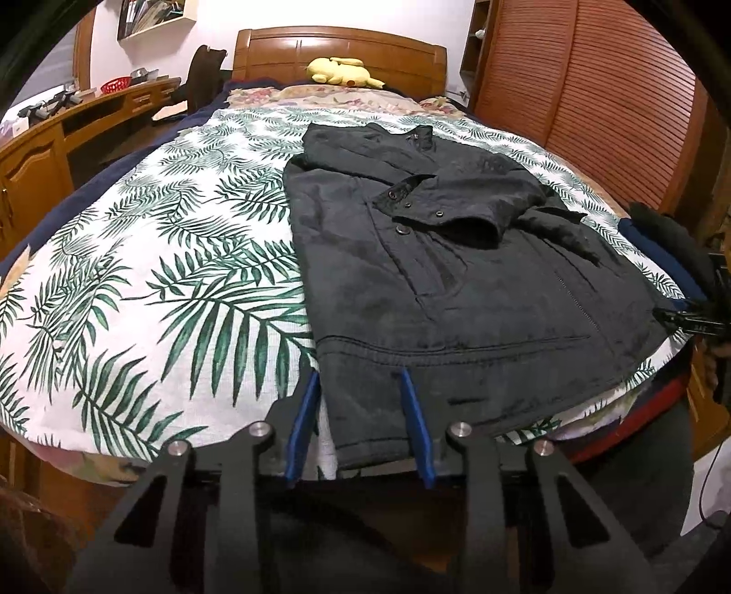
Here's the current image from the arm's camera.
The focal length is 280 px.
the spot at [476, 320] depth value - 16.2 cm
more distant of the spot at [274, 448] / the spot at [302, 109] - The spot at [302, 109]
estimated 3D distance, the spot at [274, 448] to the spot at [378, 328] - 8.4 cm
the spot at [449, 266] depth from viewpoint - 21.1 cm
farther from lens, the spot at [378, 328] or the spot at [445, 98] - The spot at [445, 98]
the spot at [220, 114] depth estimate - 76.2 cm
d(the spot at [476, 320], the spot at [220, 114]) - 110.9 cm
